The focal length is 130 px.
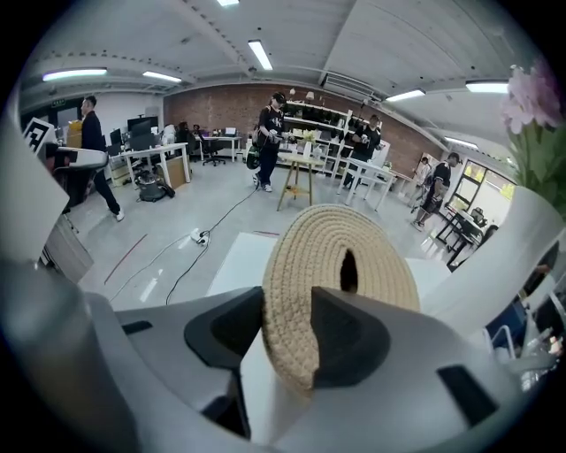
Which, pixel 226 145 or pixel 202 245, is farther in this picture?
pixel 226 145

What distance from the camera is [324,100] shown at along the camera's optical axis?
9.447ft

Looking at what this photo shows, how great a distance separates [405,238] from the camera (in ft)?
5.670

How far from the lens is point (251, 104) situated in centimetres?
327.4

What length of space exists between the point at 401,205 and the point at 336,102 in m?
3.490

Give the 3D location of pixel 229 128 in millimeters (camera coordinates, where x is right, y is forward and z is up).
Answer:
(-1821, 3510, 2968)

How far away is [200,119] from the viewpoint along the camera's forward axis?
3494 millimetres

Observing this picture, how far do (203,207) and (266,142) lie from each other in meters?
1.278

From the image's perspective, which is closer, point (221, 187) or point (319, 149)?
point (319, 149)

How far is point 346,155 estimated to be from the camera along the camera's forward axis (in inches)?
136.64

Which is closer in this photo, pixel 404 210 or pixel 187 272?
pixel 187 272

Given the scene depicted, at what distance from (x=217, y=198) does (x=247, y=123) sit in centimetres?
333.2

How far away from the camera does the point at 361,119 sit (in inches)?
111.20

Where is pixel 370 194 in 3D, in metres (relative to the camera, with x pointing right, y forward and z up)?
(2.236, 3.169, 0.753)

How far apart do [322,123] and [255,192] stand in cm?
276.0

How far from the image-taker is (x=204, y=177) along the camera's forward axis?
253.1 cm

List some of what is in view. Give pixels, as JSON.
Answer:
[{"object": "lid", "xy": [340, 283]}]

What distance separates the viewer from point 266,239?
0.254 metres
